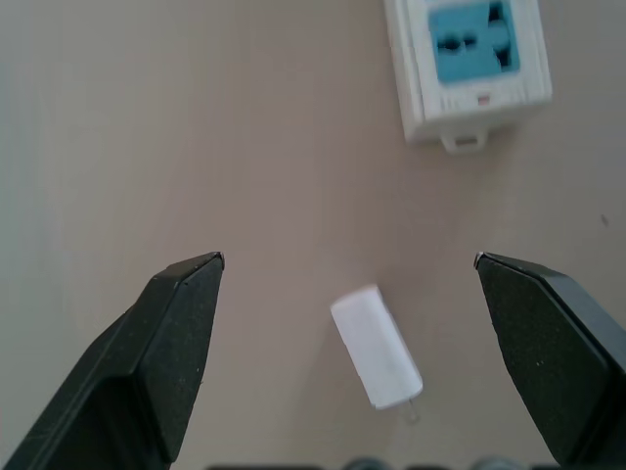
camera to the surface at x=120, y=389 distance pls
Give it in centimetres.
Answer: 5.9 cm
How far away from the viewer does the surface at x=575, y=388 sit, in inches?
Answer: 2.6 in
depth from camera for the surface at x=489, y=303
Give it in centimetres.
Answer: 9.8 cm
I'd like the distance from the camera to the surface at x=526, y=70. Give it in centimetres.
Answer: 15.4 cm
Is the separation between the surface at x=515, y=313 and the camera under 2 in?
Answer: no
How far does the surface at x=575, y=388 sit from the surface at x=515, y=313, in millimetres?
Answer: 21 mm
